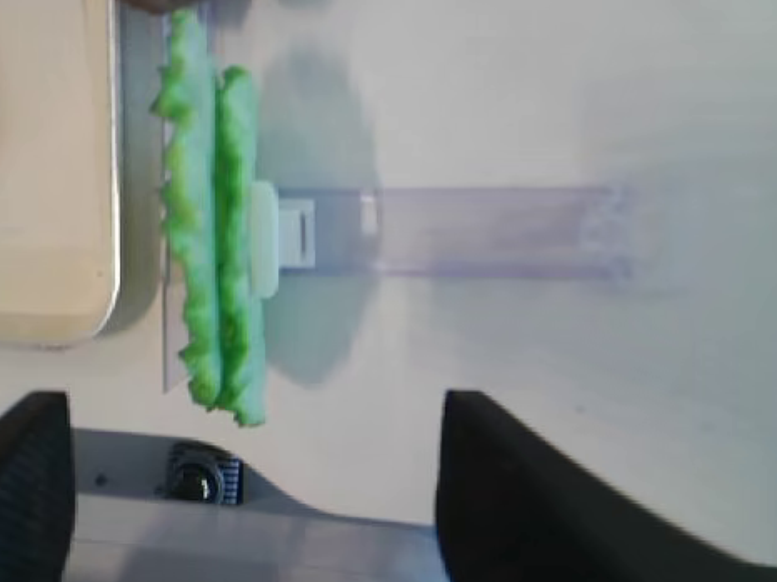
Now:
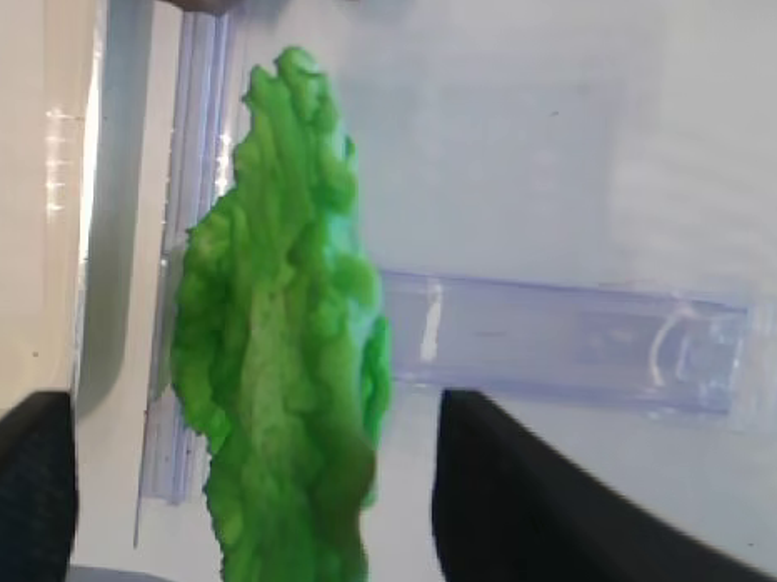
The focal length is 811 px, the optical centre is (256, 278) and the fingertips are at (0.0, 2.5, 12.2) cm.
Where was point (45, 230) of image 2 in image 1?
[94, 187]
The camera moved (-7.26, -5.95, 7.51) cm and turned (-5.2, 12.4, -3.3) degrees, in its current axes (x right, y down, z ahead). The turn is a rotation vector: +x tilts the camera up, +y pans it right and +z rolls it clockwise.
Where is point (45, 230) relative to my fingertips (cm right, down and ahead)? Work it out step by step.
Same point in image 1: (94, 187)
Lens distortion: small
With the camera's turn undone = (94, 187) rotated by (5.2, -12.4, 3.3) degrees = (-96, 87)
Disparity in y = 87 - 230 = -143 px
Pixels from centre = 87 - 278 = -191 px
Depth = (focal length × move down - pixels from centre × move ahead) / disparity = (811 × (-5.95) - (-191) × 7.51) / (-143) = (-4825.45 - (-1434.41)) / (-143) = -3391.04 / (-143) = 23.7 cm
Right of the camera = (x - centre x) × depth / focal length = (45 - 256) × 23.7 / 811 = -6.2 cm
Down from the camera = (y - centre y) × depth / focal length = (230 - 278) × 23.7 / 811 = -1.4 cm
Offset = (right, down, depth) - fingertips = (-6.2, -1.4, 23.7) - (0.0, 2.5, 12.2) = (-6.2, -3.9, 11.5) cm
Would the fingertips close on that exact spot? no
